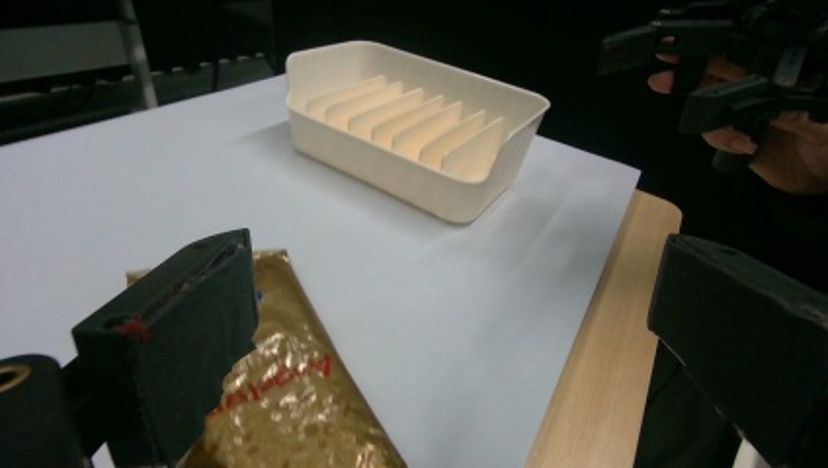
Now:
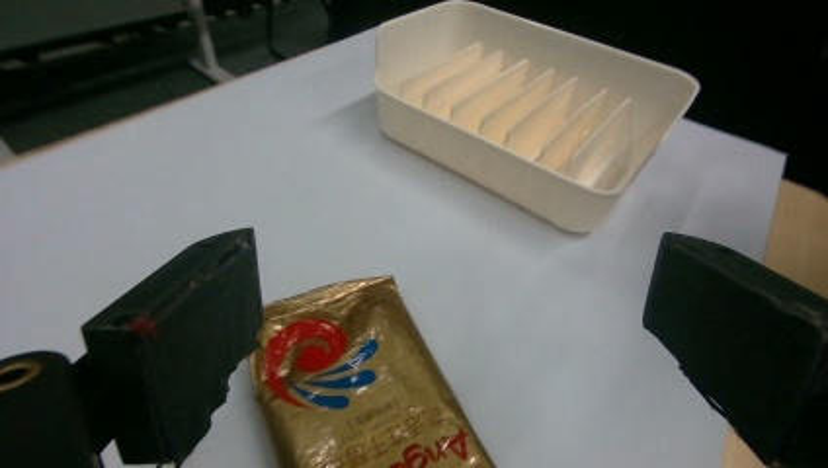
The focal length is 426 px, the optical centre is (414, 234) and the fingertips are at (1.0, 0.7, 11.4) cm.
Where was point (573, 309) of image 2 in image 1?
[450, 281]
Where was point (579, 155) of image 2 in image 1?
[451, 153]
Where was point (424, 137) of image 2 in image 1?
[328, 148]
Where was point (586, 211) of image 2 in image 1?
[461, 201]
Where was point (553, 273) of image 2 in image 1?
[436, 255]
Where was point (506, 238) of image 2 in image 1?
[397, 228]
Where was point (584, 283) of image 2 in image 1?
[462, 262]
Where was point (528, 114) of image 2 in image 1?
[413, 124]
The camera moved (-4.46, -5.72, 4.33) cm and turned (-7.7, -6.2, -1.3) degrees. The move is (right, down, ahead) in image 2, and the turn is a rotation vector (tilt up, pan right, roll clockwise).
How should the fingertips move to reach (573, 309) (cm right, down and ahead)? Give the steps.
Same point in image 1: (450, 281)
Lens distortion: small
Corrected for the turn = (450, 281) rotated by (7.7, 6.2, 1.3) degrees = (496, 225)
Shift in y = 225 − 309 = -84 px
Pixels from centre = 225 − 234 = -9 px
Depth = (focal length × move down − pixels from centre × move ahead) / shift = (426 × (-5.72) − (-9) × 4.33) / (-84) = (-2436.72 − (-38.97)) / (-84) = -2397.75 / (-84) = 28.5 cm
Right of the camera = (x − centre x) × depth / focal length = (573 − 414) × 28.5 / 426 = 10.6 cm
Down from the camera = (y − centre y) × depth / focal length = (309 − 234) × 28.5 / 426 = 5.0 cm
Offset = (right, down, depth) − fingertips = (10.6, 5.0, 28.5) − (1.0, 0.7, 11.4) = (9.6, 4.3, 17.1) cm
Would the fingertips close on that exact spot? no
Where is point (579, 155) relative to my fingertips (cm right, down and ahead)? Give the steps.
Same point in image 1: (451, 153)
Lens distortion: small
Corrected for the turn = (451, 153) rotated by (7.7, 6.2, 1.3) degrees = (503, 91)
Shift in x = 503 − 579 = -76 px
Pixels from centre = 503 − 414 = 89 px
Depth = (focal length × move right − pixels from centre × move ahead) / shift = (426 × (-4.46) − 89 × 4.33) / (-76) = (-1899.96 − 385.37) / (-76) = -2285.33 / (-76) = 30.1 cm
Right of the camera = (x − centre x) × depth / focal length = (579 − 414) × 30.1 / 426 = 11.7 cm
Down from the camera = (y − centre y) × depth / focal length = (155 − 234) × 30.1 / 426 = -5.6 cm
Offset = (right, down, depth) − fingertips = (11.7, -5.6, 30.1) − (1.0, 0.7, 11.4) = (10.7, -6.3, 18.7) cm
Would the fingertips close on that exact spot? no
